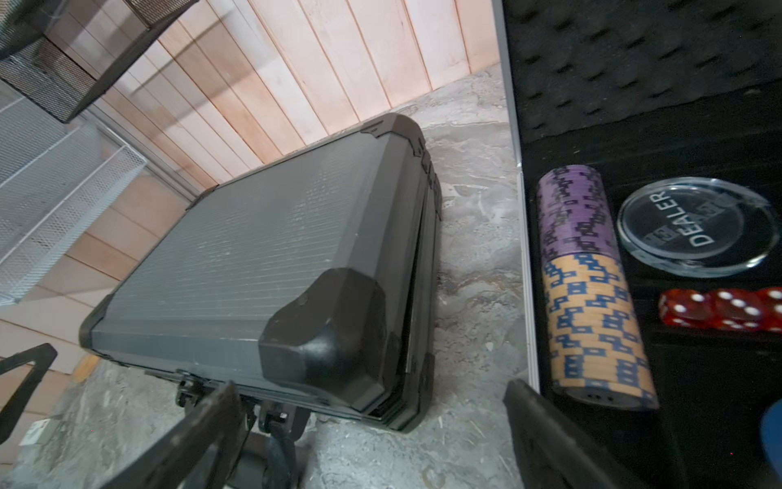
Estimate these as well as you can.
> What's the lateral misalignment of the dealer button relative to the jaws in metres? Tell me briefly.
Roughly 0.183 m right.
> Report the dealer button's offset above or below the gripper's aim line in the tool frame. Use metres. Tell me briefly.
About 0.025 m up.
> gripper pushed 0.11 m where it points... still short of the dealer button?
no
